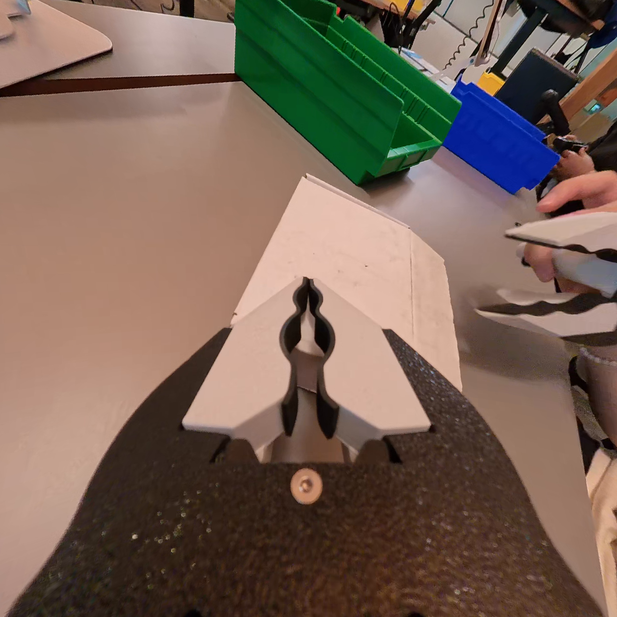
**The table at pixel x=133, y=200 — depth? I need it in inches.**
8.0

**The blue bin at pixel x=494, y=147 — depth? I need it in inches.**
23.3

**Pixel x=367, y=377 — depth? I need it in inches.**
3.1

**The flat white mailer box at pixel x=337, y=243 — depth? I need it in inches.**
7.3

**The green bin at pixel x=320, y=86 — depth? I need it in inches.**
12.3

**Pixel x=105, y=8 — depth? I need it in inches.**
13.7

